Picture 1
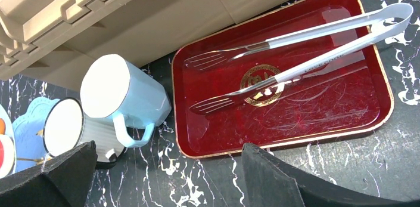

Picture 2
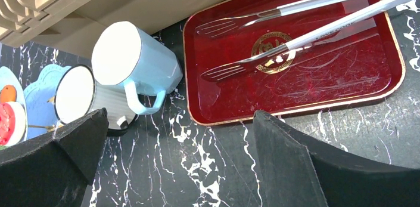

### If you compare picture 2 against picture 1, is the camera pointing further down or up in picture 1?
Up.

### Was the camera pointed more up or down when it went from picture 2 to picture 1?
Up.

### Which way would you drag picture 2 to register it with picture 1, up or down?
Down.

